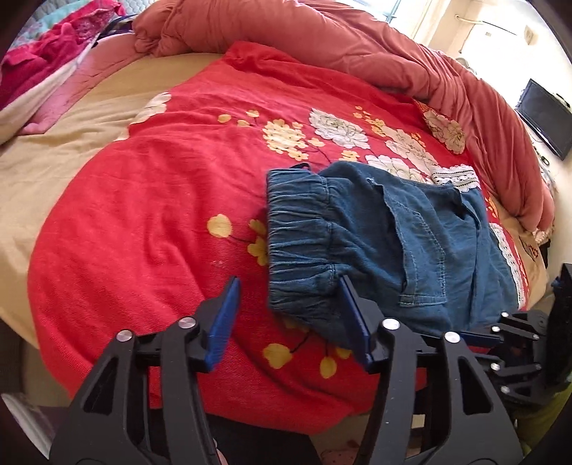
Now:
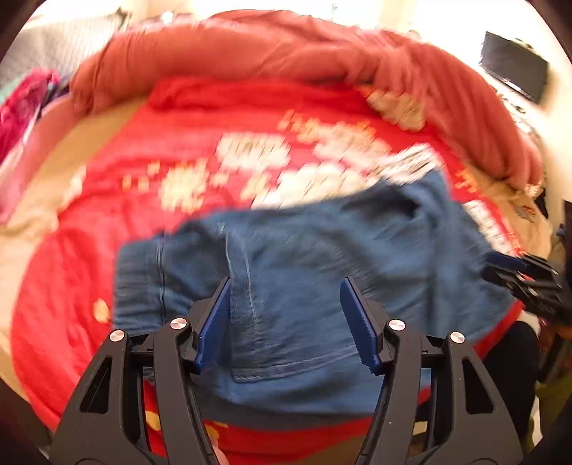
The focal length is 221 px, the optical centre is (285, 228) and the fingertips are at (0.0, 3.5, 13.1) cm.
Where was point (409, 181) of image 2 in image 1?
[460, 191]
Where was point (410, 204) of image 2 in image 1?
[461, 209]
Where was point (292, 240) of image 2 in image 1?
[403, 205]
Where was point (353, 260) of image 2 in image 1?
[435, 236]
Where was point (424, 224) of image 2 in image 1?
[473, 226]
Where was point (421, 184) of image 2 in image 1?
[466, 196]
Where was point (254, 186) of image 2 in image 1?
[347, 158]
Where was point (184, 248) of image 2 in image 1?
[344, 188]
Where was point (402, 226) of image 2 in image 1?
[460, 223]
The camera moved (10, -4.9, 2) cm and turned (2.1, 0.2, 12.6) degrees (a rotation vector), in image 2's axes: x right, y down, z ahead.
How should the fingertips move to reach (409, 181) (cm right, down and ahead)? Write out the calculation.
Match in image 1: (460, 191)
Lens distortion: too large to triangulate
Depth by eye ≈ 26.8 cm
Right of the camera ≈ 17.3 cm
Down from the camera ≈ -6.6 cm
Offset = (right, down, depth) − fingertips = (17.3, -6.6, 26.8) − (0.0, 3.5, 13.1) = (17.3, -10.1, 13.7) cm
Is that point where the fingertips would close? no
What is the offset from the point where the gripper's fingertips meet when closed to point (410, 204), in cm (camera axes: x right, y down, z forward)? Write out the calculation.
Match in image 1: (461, 209)
Lens distortion: too large to triangulate
Depth by eye ≈ 22.9 cm
Right of the camera ≈ 14.7 cm
Down from the camera ≈ -2.9 cm
Offset = (right, down, depth) − fingertips = (14.7, -2.9, 22.9) − (0.0, 3.5, 13.1) = (14.7, -6.4, 9.8) cm
Is that point where the fingertips would close? no
